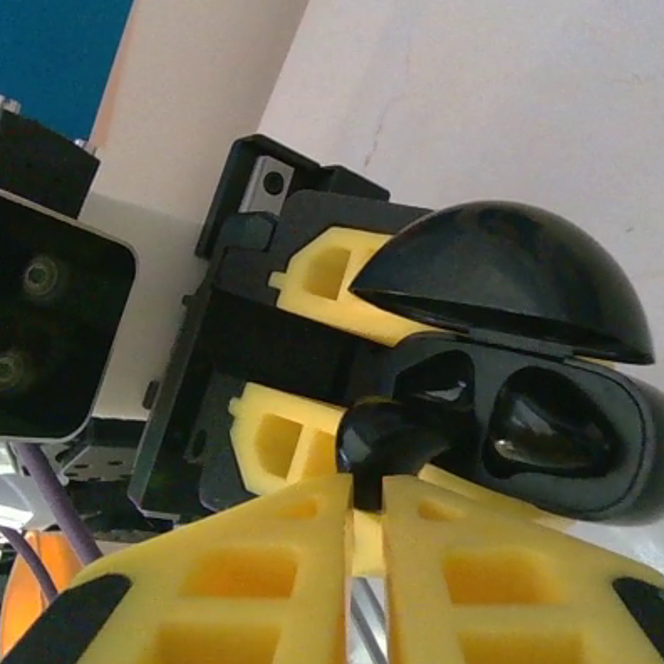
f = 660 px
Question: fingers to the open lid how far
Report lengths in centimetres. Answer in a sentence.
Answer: Measured at the fingertips, my distance to the open lid is 4.0 cm.

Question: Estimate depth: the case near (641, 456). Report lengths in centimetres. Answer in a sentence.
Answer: Relative to the camera, the case sits at a depth of 8.0 cm.

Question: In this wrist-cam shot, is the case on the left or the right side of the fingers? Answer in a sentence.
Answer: Relative to the gripper, the case is on the right.

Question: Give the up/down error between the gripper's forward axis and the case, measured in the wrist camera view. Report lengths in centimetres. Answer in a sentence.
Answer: In the eye-in-hand camera, the up/down gap between the gripper's aim and the case is 1.6 cm up.

